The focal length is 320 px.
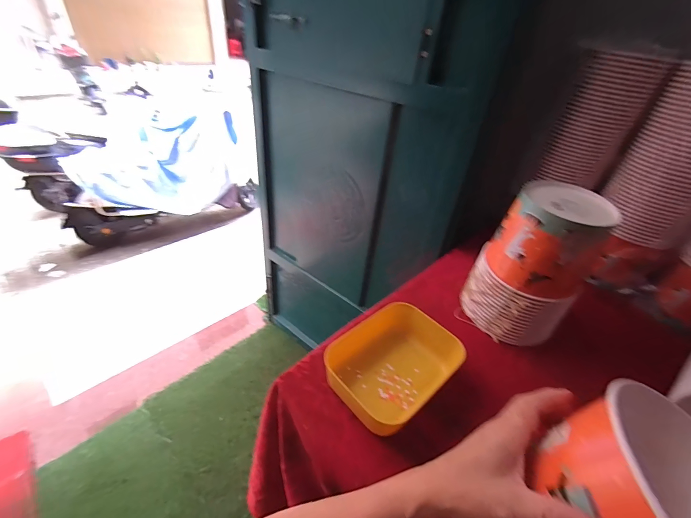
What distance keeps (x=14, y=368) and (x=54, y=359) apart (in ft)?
0.427

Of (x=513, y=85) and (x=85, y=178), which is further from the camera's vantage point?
(x=85, y=178)

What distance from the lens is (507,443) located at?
0.261m

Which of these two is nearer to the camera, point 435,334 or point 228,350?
point 435,334

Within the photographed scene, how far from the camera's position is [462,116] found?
62.1 centimetres

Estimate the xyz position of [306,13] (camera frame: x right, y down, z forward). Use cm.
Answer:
(-9.5, -58.7, 75.9)

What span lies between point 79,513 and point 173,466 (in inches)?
9.73

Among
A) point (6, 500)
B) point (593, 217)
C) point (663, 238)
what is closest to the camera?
point (593, 217)

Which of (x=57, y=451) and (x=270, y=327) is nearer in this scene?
(x=57, y=451)

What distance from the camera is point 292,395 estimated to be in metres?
0.456

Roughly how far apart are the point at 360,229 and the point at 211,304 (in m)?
1.469

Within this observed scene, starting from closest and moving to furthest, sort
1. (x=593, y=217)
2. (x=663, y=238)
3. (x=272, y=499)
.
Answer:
(x=593, y=217), (x=272, y=499), (x=663, y=238)

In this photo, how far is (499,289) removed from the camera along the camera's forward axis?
532 millimetres

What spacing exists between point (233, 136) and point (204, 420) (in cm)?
217.0

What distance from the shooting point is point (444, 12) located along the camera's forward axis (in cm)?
58.1

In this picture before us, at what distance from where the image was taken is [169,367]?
54.52 inches

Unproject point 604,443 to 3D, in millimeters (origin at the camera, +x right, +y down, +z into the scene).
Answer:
(178, 127, 219)

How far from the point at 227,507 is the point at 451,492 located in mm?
1017

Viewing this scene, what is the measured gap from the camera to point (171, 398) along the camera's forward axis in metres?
1.233

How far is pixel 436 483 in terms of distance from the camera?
0.872ft

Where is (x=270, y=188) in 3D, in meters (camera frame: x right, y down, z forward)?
(-0.272, -0.256, 1.155)

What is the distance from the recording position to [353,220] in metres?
0.935

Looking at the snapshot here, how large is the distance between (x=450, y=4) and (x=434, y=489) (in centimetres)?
72.8
